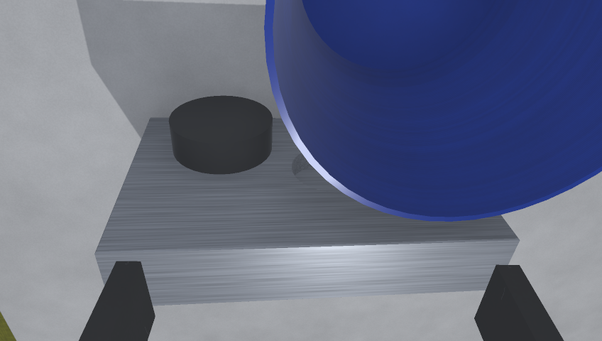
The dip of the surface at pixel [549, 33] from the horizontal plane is 80 deg.
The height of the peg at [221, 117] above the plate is 1.5 centimeters.
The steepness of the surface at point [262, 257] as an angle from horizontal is 0 deg.
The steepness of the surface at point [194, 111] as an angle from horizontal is 90 deg.
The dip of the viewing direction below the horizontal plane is 55 deg.
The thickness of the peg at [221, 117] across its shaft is 4.6 centimeters.
